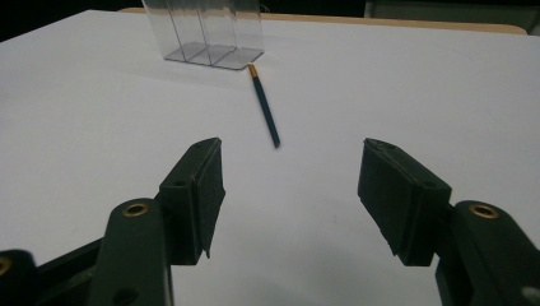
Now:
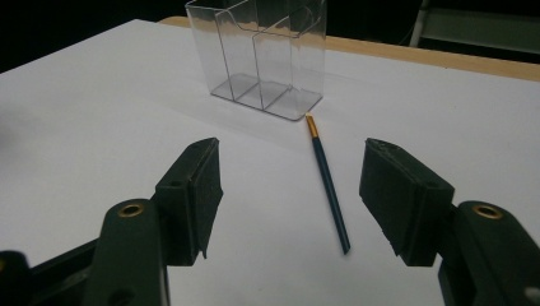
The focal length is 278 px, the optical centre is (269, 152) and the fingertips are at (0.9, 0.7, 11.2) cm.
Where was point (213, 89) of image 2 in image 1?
[166, 55]
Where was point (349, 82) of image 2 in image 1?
[288, 42]
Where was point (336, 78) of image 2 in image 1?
[275, 39]
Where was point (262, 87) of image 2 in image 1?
[210, 50]
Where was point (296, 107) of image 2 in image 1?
[239, 61]
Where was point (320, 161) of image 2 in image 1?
[259, 95]
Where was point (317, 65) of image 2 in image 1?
[256, 31]
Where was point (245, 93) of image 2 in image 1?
[195, 55]
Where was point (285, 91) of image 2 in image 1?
[230, 51]
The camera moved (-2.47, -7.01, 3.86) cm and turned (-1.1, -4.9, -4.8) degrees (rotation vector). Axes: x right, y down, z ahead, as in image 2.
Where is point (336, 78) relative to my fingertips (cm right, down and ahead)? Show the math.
Match in image 1: (275, 39)
Lens distortion: small
With the camera's turn undone = (275, 39) rotated by (1.1, 4.9, 4.8) degrees = (309, 34)
Parallax in y = 34 - 78 = -44 px
Pixels from centre = 34 - 152 = -118 px
Depth = (focal length * move down - pixels from centre * move ahead) / parallax = (278 * (-7.01) - (-118) * 3.86) / (-44) = (-1948.78 - (-455.48)) / (-44) = -1493.3 / (-44) = 33.9 cm
Right of the camera = (x - centre x) * depth / focal length = (336 - 269) * 33.9 / 278 = 8.2 cm
Down from the camera = (y - centre y) * depth / focal length = (78 - 152) * 33.9 / 278 = -9.0 cm
Offset = (right, down, depth) - fingertips = (8.2, -9.0, 33.9) - (0.9, 0.7, 11.2) = (7.3, -9.7, 22.7) cm
Between the fingers? no
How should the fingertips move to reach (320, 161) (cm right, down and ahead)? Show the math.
Match in image 1: (259, 95)
Lens distortion: small
With the camera's turn undone = (259, 95) rotated by (1.1, 4.9, 4.8) degrees = (288, 90)
Parallax in y = 90 - 161 = -71 px
Pixels from centre = 90 - 152 = -62 px
Depth = (focal length * move down - pixels from centre * move ahead) / parallax = (278 * (-7.01) - (-62) * 3.86) / (-71) = (-1948.78 - (-239.32)) / (-71) = -1709.46 / (-71) = 24.1 cm
Right of the camera = (x - centre x) * depth / focal length = (320 - 269) * 24.1 / 278 = 4.4 cm
Down from the camera = (y - centre y) * depth / focal length = (161 - 152) * 24.1 / 278 = 0.8 cm
Offset = (right, down, depth) - fingertips = (4.4, 0.8, 24.1) - (0.9, 0.7, 11.2) = (3.5, 0.1, 12.9) cm
Between the fingers? no
